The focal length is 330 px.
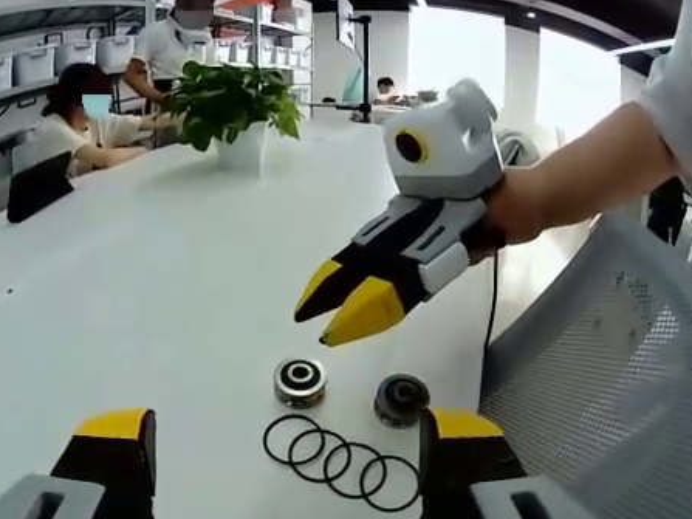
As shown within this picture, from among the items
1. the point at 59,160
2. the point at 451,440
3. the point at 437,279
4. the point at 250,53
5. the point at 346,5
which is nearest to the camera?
the point at 451,440

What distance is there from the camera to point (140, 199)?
0.608 m

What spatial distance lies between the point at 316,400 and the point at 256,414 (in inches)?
1.93

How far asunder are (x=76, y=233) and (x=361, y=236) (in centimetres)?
55.7

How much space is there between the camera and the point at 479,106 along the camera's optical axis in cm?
18.9

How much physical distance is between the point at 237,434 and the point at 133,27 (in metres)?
3.278

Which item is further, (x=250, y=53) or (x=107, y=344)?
(x=250, y=53)

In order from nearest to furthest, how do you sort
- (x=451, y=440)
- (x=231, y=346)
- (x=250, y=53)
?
(x=451, y=440), (x=231, y=346), (x=250, y=53)

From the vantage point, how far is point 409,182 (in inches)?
9.40

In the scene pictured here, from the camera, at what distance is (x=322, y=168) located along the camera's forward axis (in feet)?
2.762

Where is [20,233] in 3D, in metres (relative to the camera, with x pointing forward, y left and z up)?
(0.446, 0.699, 0.063)

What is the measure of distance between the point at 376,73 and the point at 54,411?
563.8 cm

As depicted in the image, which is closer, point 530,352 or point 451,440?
point 451,440

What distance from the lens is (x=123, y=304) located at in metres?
0.313

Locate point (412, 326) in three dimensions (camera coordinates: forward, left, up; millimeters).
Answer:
(331, -70, -68)

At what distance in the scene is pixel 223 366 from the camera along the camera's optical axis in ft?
0.859

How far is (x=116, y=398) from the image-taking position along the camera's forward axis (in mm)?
209

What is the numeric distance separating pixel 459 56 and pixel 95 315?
557.6 centimetres

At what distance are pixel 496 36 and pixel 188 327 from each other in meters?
5.758

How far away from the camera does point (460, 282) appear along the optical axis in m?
0.407

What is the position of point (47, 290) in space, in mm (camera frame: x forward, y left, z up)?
(309, 406, -42)

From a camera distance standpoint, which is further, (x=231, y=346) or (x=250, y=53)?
(x=250, y=53)

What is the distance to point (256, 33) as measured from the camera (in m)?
2.782
